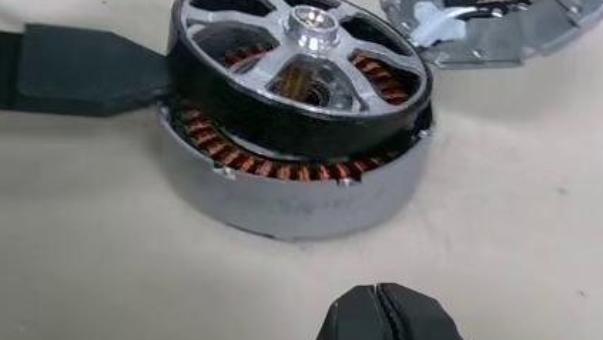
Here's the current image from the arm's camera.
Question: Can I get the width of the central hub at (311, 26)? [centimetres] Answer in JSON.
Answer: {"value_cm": 1.7}

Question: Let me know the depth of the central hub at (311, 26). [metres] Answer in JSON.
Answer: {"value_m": 0.181}

